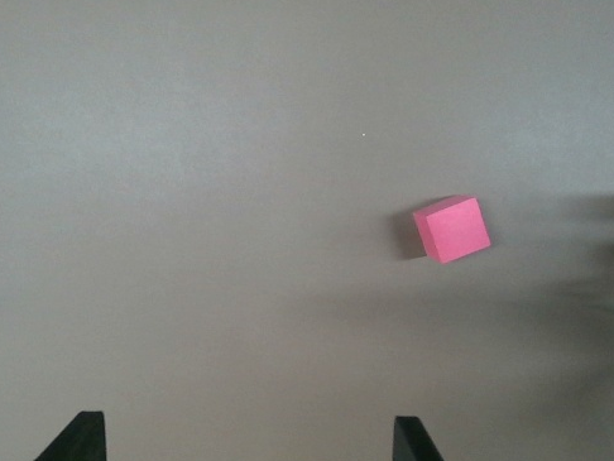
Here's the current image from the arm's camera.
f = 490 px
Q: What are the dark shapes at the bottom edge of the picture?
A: They are most likely the tips of the gripper's two fingers.
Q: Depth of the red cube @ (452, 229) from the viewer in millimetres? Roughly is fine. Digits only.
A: 564
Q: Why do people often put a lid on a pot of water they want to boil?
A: A lid keeps the heat in, so the water boils sooner.
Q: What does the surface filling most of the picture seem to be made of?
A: It seems to be a smooth, matte grey material, but exactly what it's made of isn't clear.
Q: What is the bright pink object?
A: It is a small cube-shaped block.
